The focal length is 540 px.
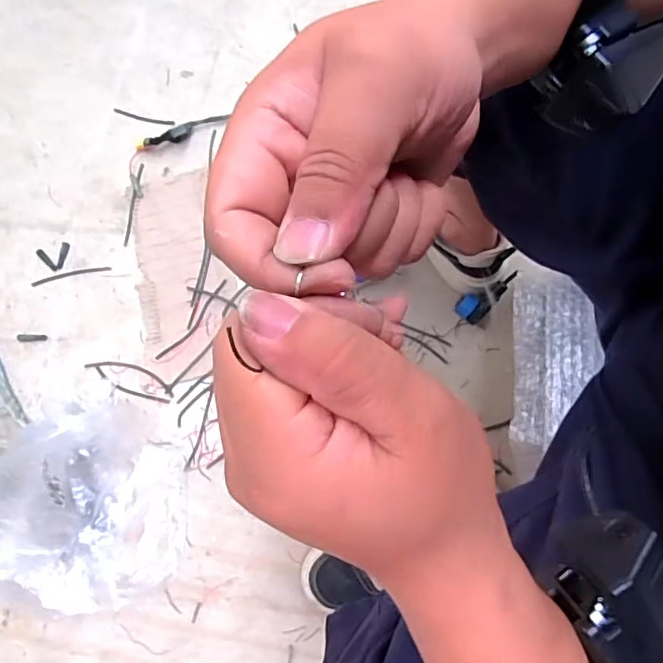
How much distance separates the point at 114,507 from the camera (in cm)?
68.7

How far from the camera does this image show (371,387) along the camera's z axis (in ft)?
0.447

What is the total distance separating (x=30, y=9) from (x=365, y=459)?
1.033m

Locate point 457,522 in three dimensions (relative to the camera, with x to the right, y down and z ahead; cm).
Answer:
(3.6, 5.4, 15.3)

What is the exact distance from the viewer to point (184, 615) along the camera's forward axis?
69.1 cm

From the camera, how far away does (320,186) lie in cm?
14.9

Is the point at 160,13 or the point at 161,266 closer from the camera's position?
the point at 161,266

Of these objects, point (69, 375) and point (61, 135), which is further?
point (61, 135)

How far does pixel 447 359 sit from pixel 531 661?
0.590m

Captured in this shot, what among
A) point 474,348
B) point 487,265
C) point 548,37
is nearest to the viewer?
point 548,37

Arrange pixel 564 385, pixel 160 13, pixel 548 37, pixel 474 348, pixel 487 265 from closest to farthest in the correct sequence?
pixel 548 37
pixel 564 385
pixel 487 265
pixel 474 348
pixel 160 13

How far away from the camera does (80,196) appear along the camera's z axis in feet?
2.619

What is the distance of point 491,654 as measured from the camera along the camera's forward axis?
6.62 inches

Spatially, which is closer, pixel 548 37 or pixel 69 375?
pixel 548 37

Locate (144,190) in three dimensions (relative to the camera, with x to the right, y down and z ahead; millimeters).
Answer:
(-275, -209, 792)

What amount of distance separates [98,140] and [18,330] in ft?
1.006

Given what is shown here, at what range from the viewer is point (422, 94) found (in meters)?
0.152

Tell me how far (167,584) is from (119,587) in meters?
0.058

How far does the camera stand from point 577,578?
0.712 feet

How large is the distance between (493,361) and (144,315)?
0.494 m

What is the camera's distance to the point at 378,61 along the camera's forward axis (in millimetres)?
144

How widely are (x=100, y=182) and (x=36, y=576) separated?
1.761ft

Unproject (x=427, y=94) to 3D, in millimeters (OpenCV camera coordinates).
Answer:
(27, -67, 153)
